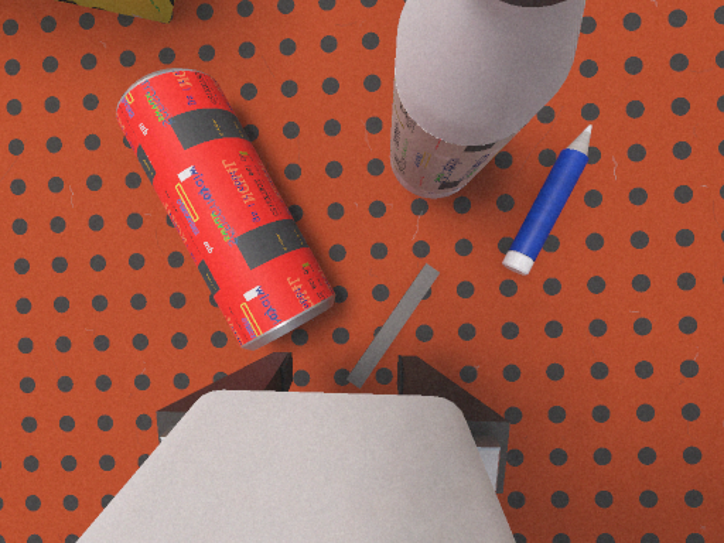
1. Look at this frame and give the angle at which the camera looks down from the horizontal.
87 degrees
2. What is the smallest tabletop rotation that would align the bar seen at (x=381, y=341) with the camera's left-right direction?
56 degrees
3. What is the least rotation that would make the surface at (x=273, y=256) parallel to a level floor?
32 degrees
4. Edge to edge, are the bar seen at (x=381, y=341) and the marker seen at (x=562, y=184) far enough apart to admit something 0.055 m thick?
no
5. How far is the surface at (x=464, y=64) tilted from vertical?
20 degrees
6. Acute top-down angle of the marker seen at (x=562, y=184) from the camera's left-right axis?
63 degrees
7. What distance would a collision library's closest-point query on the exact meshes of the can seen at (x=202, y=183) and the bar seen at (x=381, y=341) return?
0.032 m
